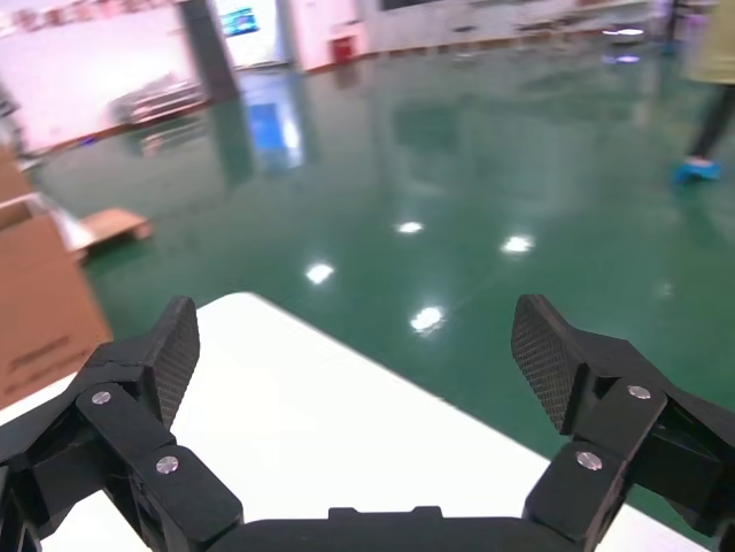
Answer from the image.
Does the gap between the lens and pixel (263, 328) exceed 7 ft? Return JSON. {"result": false}
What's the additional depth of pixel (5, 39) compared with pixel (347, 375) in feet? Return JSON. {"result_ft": 18.1}
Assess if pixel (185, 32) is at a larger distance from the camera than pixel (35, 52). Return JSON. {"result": true}
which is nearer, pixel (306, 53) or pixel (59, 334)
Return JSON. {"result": "pixel (59, 334)"}
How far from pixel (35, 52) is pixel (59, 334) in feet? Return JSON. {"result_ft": 23.0}
